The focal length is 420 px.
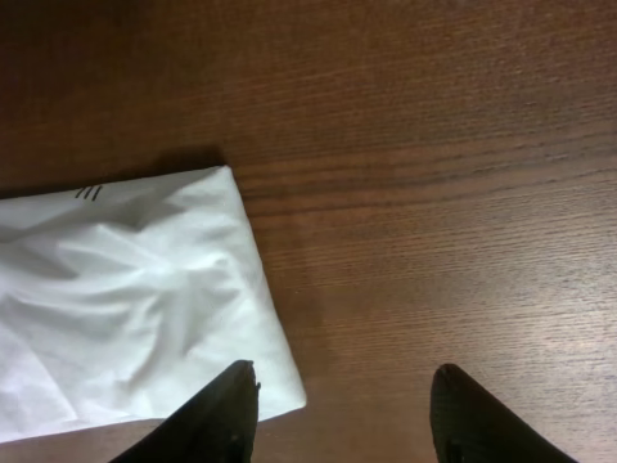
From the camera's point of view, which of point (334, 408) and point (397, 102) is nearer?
point (397, 102)

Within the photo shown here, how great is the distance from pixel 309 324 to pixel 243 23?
160 mm

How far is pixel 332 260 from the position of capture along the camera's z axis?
0.227m

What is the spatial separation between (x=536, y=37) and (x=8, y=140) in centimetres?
27.0

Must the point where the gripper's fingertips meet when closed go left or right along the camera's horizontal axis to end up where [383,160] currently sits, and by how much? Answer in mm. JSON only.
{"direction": "right", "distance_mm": 30}

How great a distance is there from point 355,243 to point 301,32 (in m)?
0.106

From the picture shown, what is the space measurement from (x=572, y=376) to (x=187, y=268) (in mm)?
227

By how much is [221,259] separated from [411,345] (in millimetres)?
118

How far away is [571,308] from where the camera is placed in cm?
21.4

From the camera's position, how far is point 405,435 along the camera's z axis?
0.847 ft

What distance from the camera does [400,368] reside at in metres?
0.243

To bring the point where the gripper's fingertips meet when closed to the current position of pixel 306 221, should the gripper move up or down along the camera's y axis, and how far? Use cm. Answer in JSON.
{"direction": "up", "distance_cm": 4.0}

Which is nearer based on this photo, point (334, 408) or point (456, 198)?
point (456, 198)

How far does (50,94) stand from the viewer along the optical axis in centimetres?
22.2

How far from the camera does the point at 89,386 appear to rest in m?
0.269

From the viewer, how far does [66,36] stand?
21.1cm

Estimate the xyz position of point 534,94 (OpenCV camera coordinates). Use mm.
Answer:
(105, -64, 184)

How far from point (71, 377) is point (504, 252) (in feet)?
0.878

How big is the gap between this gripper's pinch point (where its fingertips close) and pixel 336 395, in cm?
17.5

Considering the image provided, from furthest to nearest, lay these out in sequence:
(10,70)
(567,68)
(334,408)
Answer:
(334,408) > (10,70) > (567,68)

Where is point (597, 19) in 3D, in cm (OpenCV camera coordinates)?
(12.6, -9.3, 17.1)

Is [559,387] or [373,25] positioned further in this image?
[559,387]

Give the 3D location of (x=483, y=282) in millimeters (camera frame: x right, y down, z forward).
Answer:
(95, 27, 217)

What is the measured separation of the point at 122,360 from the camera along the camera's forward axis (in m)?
0.260

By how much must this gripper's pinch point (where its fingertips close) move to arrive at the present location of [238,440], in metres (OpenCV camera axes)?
(-0.022, 0.007, -0.011)

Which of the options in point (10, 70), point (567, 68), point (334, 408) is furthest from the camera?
point (334, 408)

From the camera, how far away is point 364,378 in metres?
0.249
